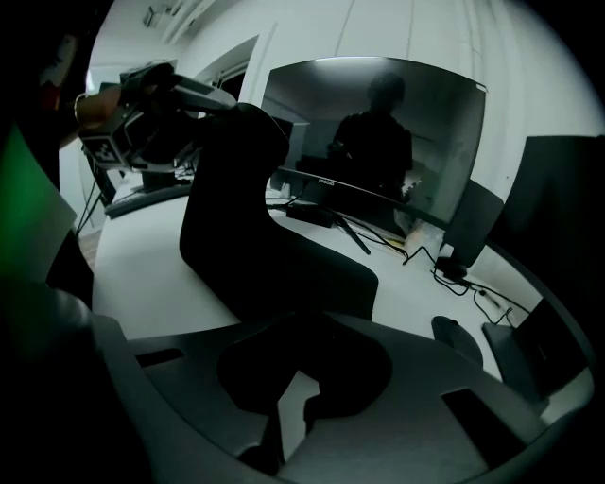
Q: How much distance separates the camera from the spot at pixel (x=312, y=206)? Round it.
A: 42 cm
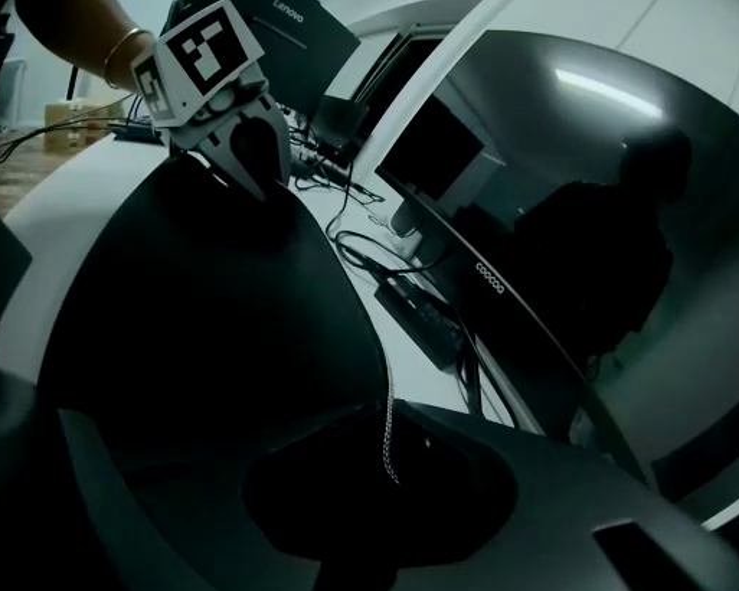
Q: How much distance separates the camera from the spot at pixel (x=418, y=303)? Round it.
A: 26 cm
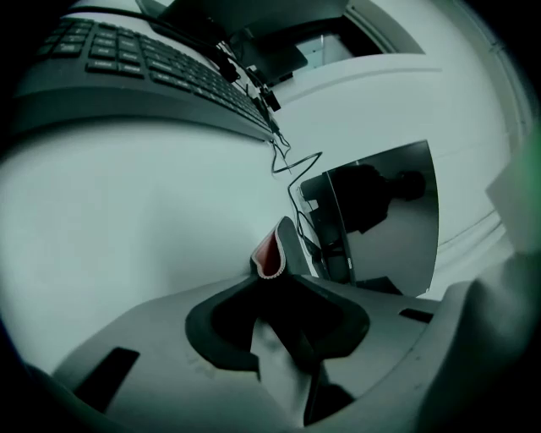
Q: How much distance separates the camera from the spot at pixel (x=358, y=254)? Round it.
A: 36 cm
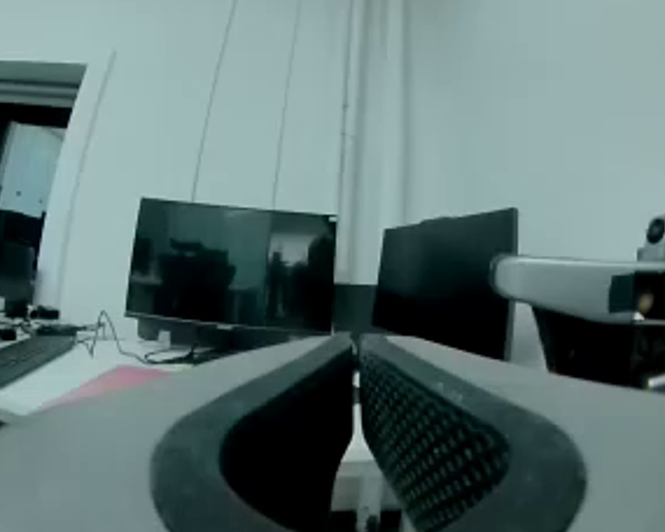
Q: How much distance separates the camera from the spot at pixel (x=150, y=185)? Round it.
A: 122 cm
